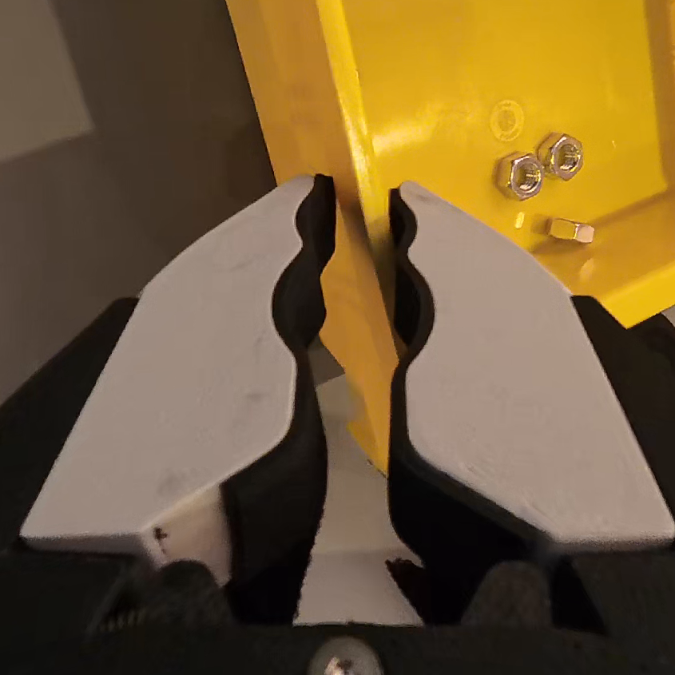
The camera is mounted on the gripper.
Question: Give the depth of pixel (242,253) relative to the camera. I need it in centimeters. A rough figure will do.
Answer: About 10 centimeters

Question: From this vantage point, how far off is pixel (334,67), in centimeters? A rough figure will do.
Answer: About 11 centimeters

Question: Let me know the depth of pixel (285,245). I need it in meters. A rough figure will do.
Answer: About 0.10 meters

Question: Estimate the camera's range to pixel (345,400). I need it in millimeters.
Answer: About 241 millimeters

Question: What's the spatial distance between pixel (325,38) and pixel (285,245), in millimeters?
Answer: About 40 millimeters

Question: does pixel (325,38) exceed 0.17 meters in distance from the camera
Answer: Nope

